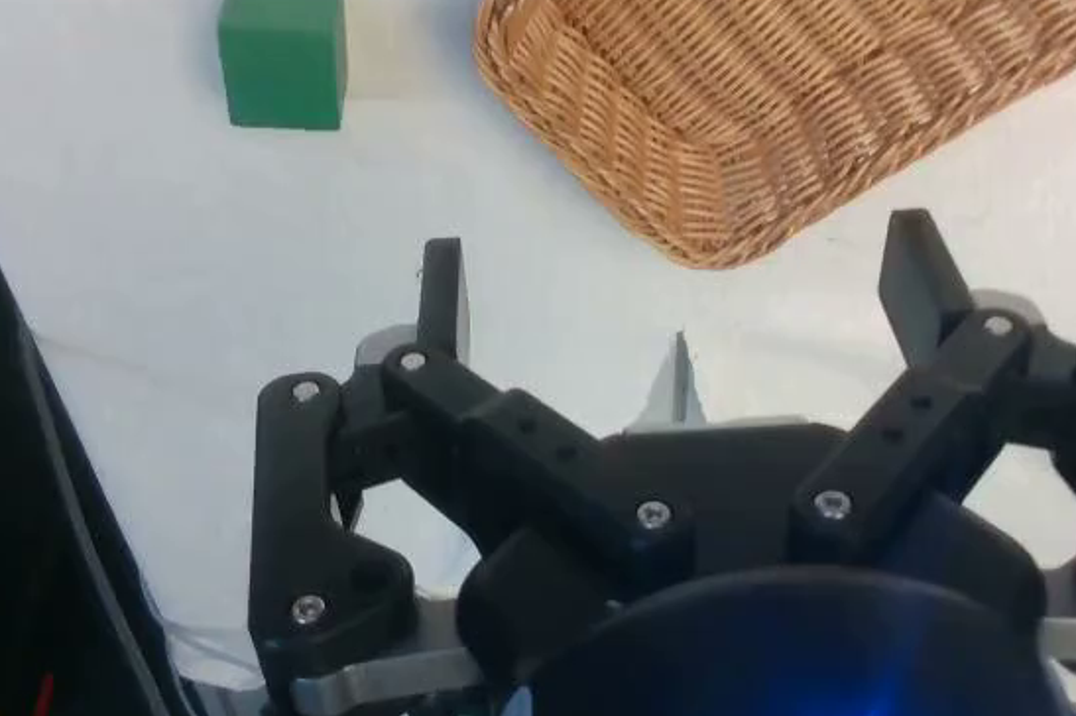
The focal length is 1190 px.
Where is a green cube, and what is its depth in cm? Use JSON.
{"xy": [282, 22], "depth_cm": 51.5}
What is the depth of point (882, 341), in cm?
71.0
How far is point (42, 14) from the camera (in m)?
0.558
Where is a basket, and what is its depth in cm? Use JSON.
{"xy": [728, 75], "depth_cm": 56.8}
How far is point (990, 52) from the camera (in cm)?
53.6
